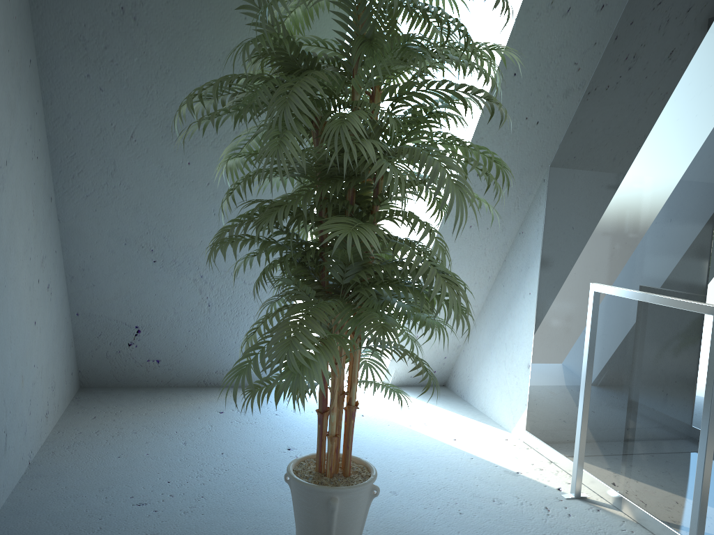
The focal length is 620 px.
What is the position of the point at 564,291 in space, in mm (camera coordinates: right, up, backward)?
(942, -109, -2807)

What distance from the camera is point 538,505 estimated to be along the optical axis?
93.6 inches

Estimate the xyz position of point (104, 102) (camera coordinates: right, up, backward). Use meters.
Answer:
(-0.99, 0.64, -2.42)

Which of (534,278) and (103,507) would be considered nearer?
(103,507)

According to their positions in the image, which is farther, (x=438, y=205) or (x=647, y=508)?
(x=647, y=508)

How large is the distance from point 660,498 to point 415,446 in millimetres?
1088

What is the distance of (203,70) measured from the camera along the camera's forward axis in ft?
7.86

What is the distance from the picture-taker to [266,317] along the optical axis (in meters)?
2.02

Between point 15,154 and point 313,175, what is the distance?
1051mm

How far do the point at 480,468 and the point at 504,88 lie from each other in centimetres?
166

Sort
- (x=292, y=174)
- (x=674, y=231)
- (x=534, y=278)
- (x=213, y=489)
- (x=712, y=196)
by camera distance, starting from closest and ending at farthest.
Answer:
(x=292, y=174), (x=712, y=196), (x=674, y=231), (x=213, y=489), (x=534, y=278)

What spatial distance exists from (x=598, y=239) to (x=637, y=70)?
0.68 meters

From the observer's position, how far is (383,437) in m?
3.02

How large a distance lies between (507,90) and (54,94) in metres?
1.84

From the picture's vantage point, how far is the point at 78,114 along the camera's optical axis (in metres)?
2.43

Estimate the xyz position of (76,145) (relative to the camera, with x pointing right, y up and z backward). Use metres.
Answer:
(-1.14, 0.50, -2.52)

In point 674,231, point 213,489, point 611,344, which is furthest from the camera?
point 611,344

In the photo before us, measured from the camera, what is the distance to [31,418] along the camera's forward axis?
2431mm

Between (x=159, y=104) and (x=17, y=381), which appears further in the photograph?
(x=159, y=104)

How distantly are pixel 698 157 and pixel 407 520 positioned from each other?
1603 mm

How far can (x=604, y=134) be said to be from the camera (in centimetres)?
258

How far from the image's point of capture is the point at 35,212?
7.70ft

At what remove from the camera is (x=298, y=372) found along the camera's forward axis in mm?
1427
